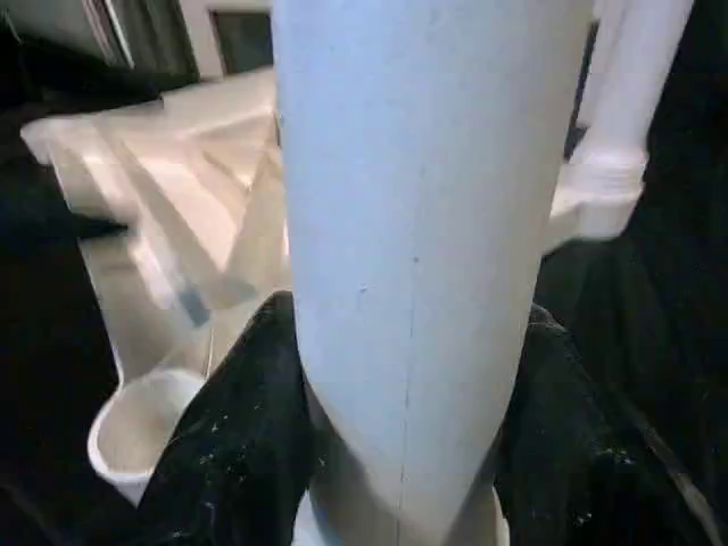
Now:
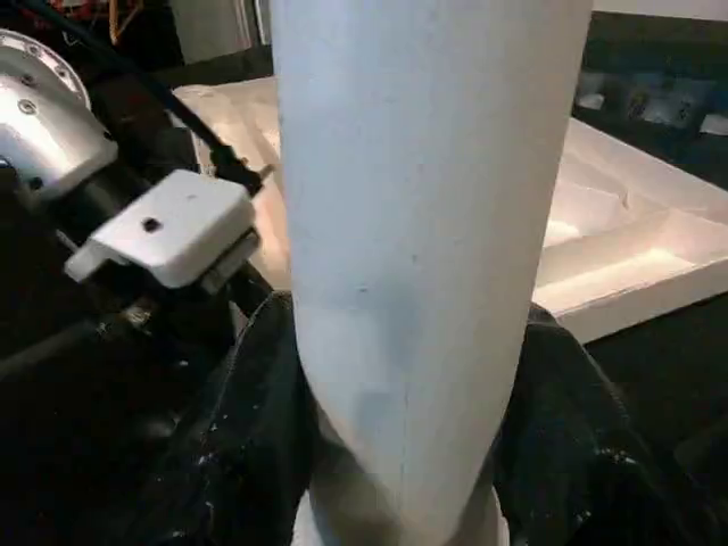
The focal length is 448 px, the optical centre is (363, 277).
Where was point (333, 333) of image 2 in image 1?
moved
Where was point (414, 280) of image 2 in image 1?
moved
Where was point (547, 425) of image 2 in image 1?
on the gripper
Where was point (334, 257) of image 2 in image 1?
moved
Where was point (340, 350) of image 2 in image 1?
moved
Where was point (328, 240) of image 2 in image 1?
moved
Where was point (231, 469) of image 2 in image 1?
on the gripper
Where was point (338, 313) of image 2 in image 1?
moved
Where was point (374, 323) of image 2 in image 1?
moved
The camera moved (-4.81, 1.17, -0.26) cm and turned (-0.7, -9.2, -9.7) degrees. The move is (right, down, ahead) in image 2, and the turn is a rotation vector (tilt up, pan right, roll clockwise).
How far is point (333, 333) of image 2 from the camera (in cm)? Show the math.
Match in image 1: it moved, so can't triangulate
Depth by eye ≈ 7.1 cm
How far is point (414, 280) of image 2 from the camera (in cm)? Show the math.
Match in image 1: it moved, so can't triangulate
Depth by eye ≈ 6.4 cm
